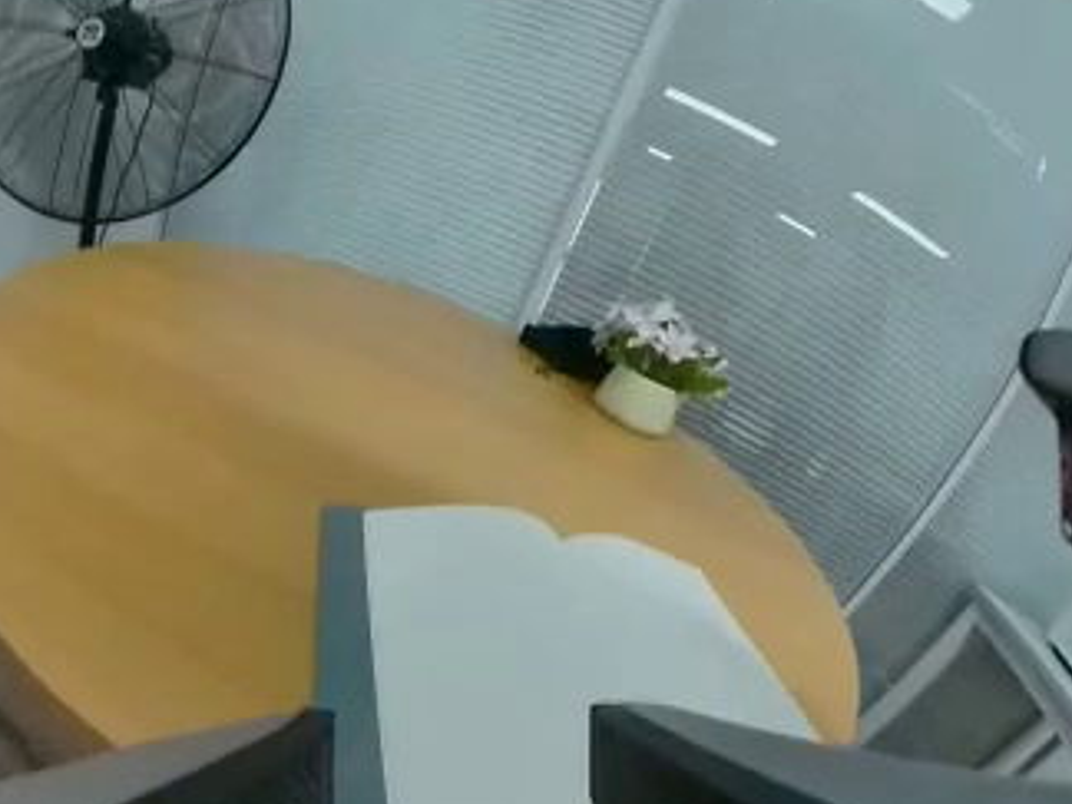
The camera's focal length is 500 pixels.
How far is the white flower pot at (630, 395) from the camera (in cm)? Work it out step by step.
Real size ≈ 11.7 cm
Opposite edges: (601, 384), (672, 419)
Size in pixels = sqrt((672 - 601)^2 + (419 - 384)^2) = 79 px
Distance = focal length * real size / size in pixels = 500 * 11.7 / 79 = 74.1 cm
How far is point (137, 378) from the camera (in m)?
0.32
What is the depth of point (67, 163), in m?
0.80
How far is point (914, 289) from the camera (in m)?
0.83
